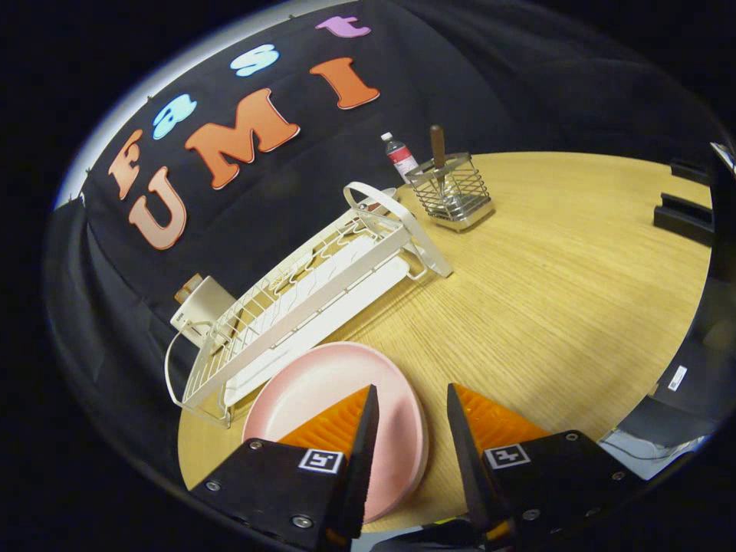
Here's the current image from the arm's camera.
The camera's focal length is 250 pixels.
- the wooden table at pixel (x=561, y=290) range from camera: 0.155m
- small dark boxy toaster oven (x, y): small dark boxy toaster oven not visible
